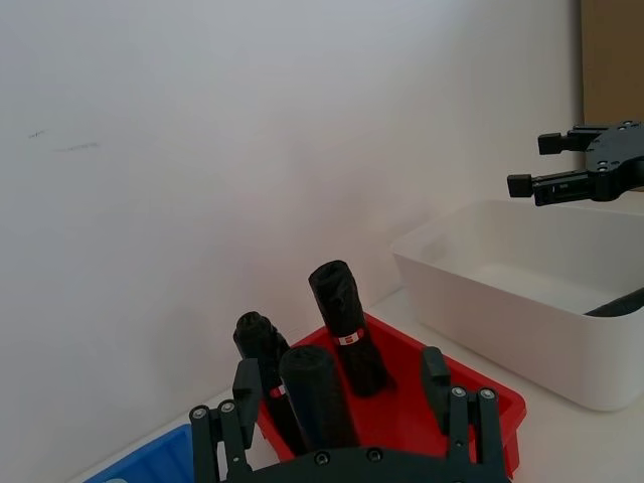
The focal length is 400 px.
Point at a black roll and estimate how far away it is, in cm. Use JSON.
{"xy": [332, 282], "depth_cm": 39.5}
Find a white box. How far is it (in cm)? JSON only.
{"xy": [504, 276], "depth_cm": 59.1}
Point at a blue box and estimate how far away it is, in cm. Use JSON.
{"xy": [162, 462], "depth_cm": 38.4}
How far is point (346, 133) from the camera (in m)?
0.565
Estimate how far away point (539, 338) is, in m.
0.357
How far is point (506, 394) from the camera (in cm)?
32.0
